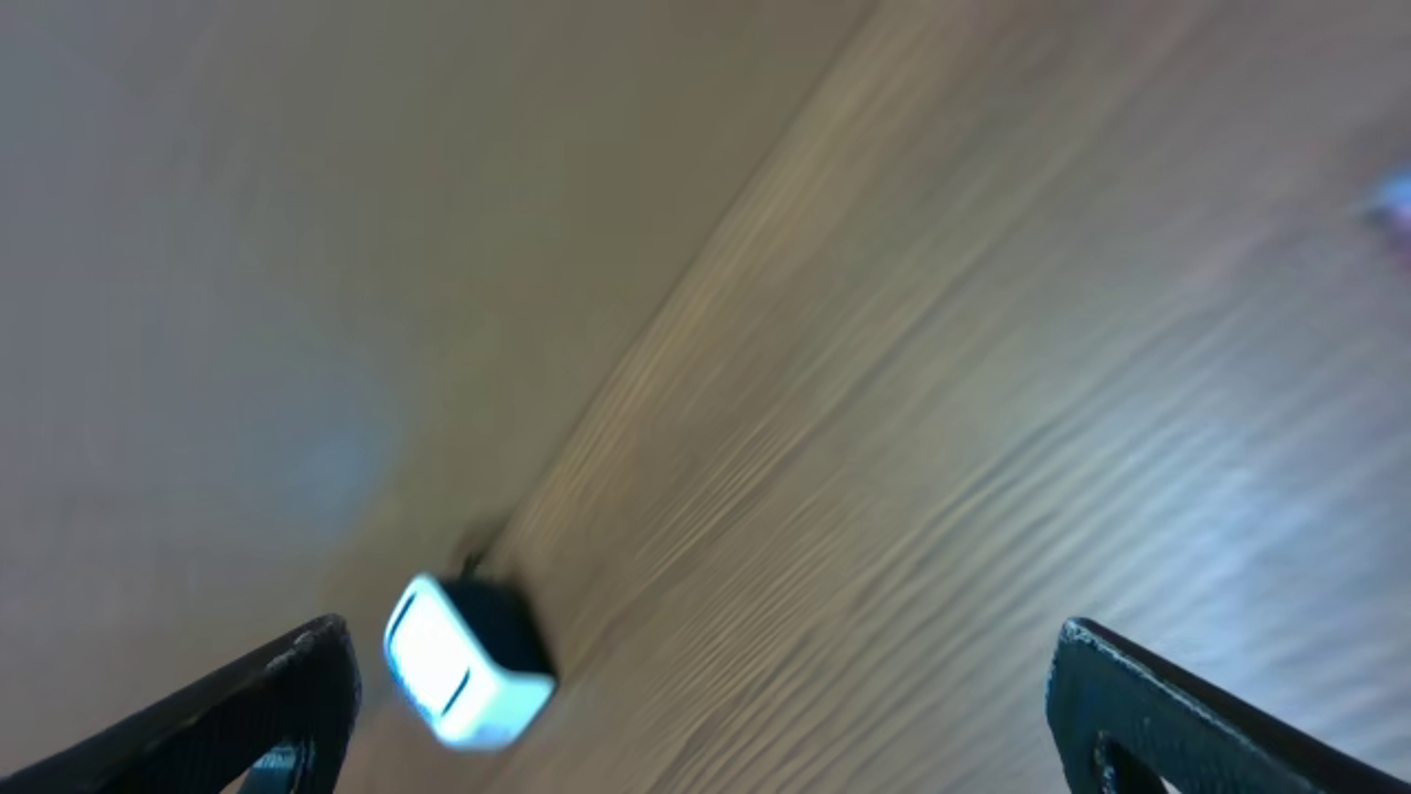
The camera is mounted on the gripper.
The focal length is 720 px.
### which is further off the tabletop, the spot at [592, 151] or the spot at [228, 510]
spot at [228, 510]

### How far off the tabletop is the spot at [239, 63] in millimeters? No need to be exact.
281

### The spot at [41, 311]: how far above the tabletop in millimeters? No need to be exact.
331

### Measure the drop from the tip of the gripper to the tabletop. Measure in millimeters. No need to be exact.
258

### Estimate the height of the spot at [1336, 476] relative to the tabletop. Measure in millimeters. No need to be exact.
0

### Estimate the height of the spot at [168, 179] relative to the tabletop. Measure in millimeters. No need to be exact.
295

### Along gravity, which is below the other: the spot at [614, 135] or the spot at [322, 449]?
spot at [614, 135]

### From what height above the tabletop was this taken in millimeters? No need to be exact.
327

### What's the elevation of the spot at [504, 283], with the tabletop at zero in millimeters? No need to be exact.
112

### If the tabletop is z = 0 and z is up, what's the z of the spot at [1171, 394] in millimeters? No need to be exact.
0

